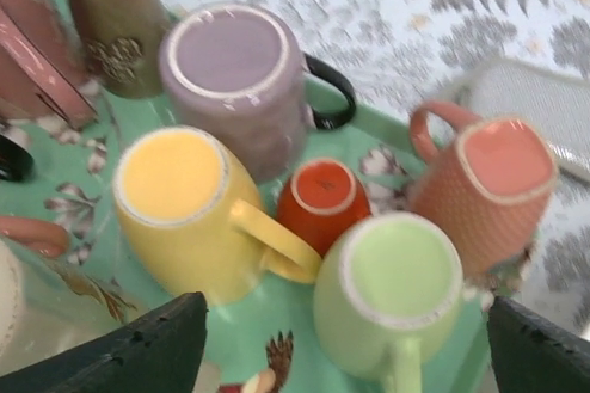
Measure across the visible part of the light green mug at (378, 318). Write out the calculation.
True size ≈ 6.9 cm
Edges: (314, 297), (445, 340)
Size in pixels = sqrt((445 - 314)^2 + (340 - 297)^2) = 138 px
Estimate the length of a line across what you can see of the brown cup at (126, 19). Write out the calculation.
True size ≈ 5.8 cm
Edges: (79, 35), (164, 8)
Size in pixels = sqrt((164 - 79)^2 + (35 - 8)^2) = 89 px
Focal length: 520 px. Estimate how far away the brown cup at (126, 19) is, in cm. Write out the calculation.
Depth = focal length * true size / size in pixels = 520 * 5.8 / 89 = 33.9 cm
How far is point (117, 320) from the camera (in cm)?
26.1
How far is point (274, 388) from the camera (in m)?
0.314
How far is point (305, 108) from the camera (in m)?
0.342
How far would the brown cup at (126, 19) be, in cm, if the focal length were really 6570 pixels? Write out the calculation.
Depth = focal length * true size / size in pixels = 6570 * 5.8 / 89 = 428.2 cm
